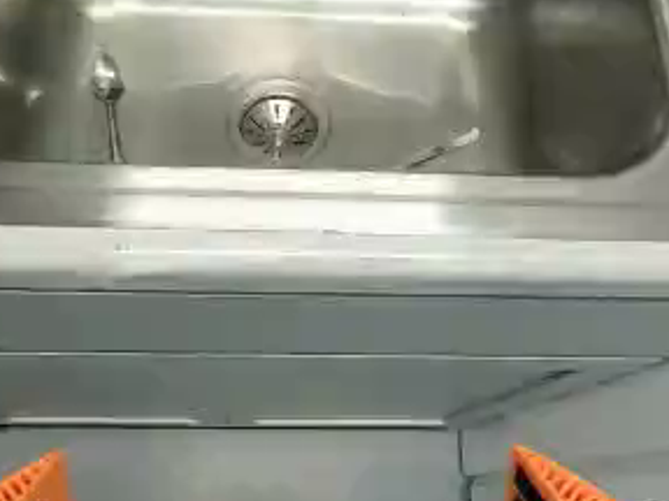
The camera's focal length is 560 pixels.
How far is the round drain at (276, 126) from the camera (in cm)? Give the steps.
Actual size ≈ 9.1 cm
Endpoints: (252, 97), (303, 158)
Apparent size = √((303 − 252)² + (158 − 97)²) = 80 px
Depth = focal length × actual size ÷ apparent size = 560 × 9.1 ÷ 80 = 63.7 cm
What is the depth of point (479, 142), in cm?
59.9
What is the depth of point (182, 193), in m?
0.339
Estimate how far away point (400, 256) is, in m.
0.334
